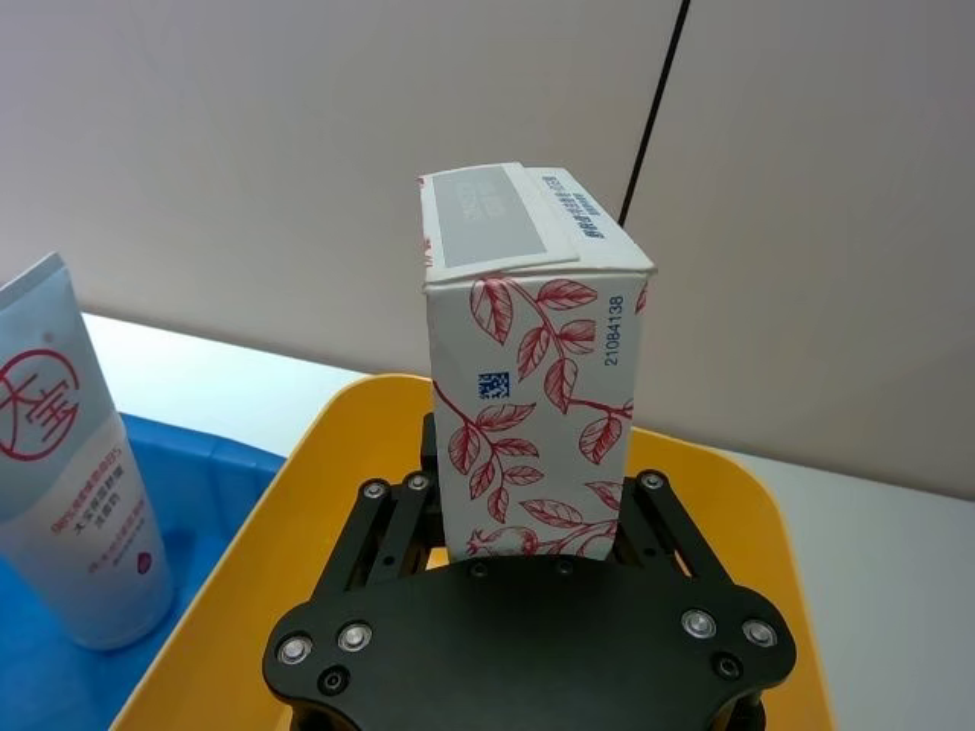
**Question:** How big is the pack along its longest side?
**Answer:** Around 3.4 in long.

**Question:** gripper aperture needed for the pack?
**Answer:** Close to 1.4 in.

